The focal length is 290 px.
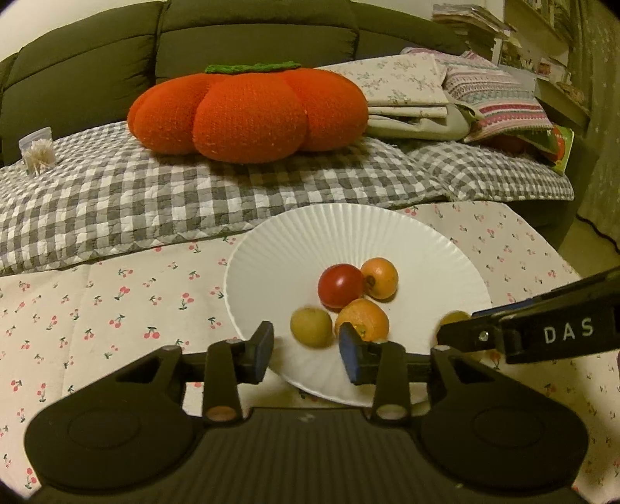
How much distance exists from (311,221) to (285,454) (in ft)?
0.800

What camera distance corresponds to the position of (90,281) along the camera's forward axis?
0.783ft

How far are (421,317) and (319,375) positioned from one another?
0.109 meters

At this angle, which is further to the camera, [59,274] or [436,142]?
[436,142]

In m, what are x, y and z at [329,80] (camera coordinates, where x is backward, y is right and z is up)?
(-0.324, 0.031, 0.236)

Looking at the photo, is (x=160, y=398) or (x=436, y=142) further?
(x=436, y=142)

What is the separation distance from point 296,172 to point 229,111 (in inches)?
4.47

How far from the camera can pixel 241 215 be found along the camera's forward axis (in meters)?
0.299

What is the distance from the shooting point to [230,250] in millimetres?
282

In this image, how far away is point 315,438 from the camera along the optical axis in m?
0.053

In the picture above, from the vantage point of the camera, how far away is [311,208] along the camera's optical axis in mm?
285

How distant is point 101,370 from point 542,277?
47.6 cm

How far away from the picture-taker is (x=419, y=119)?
48.5 centimetres

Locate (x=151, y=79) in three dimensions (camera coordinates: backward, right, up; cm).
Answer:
(-59.3, -42.6, 49.9)

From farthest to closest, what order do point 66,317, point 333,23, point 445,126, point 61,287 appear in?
point 333,23 → point 445,126 → point 61,287 → point 66,317

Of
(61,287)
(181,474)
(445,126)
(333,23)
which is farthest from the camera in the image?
(333,23)

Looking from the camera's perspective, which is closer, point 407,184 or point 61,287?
point 61,287

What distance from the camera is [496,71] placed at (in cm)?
51.1

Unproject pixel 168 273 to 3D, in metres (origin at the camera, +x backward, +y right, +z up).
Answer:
(-0.256, -0.133, -0.013)

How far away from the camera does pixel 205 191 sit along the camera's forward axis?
296mm

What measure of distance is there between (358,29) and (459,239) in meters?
0.771

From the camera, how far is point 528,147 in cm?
55.6

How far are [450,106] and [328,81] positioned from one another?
31.7 centimetres
